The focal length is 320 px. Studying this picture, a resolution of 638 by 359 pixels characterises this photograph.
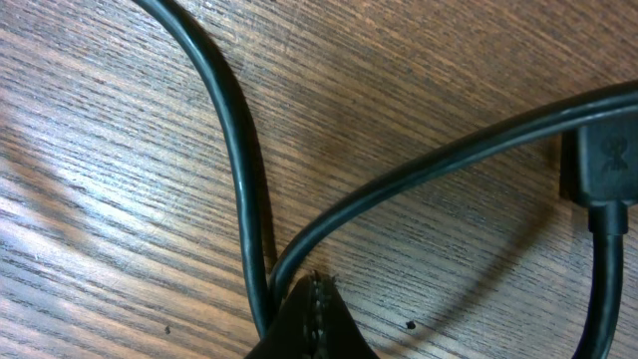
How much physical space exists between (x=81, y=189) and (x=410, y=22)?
0.305 feet

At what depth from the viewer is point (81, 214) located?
87mm

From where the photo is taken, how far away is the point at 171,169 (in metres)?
0.08

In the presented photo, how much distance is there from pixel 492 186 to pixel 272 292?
6.9 cm

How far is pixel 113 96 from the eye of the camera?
7.7cm

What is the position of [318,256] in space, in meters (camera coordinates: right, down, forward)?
(0.000, 0.022, 0.094)

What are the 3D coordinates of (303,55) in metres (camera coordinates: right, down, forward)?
(-0.004, -0.029, 0.076)

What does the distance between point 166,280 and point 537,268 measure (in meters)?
0.11

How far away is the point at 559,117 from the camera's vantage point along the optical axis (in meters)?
0.07

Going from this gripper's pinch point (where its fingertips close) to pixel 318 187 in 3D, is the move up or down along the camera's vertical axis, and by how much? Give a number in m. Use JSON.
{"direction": "up", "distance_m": 0.032}

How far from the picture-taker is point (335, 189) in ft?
0.29

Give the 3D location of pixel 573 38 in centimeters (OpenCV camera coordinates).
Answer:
(6.1, -3.4, 7.7)

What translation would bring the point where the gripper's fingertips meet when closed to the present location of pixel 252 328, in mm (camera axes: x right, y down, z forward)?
(-20, 13, 6)

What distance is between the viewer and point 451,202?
90mm

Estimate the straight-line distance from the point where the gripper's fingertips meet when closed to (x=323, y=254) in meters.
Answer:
0.01

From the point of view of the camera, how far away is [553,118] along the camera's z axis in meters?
0.07

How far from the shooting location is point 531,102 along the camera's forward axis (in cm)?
8.2

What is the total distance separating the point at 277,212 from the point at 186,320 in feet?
0.15

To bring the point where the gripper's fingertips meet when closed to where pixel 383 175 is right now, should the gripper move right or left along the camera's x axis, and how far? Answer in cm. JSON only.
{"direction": "right", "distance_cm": 1.8}

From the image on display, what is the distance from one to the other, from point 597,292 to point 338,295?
70 mm

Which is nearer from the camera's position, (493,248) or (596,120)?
(596,120)

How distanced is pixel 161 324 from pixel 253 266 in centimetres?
3.8

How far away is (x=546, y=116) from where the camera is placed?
0.242 ft
